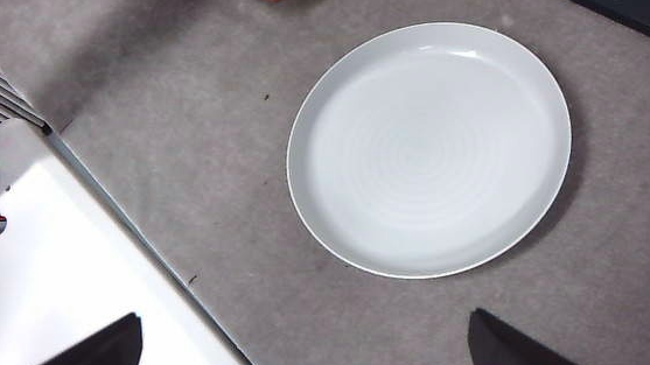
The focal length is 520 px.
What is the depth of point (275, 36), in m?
0.45
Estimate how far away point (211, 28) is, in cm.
48.5
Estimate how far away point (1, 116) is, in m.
1.60
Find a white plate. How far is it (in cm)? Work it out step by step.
Position in the image: (430, 144)
Edges: (288, 151), (568, 151)
Apparent size = 568 - 288 = 280 px
Real size ≈ 18.3 cm
Depth = focal length * real size / apparent size = 520 * 18.3 / 280 = 34.0 cm
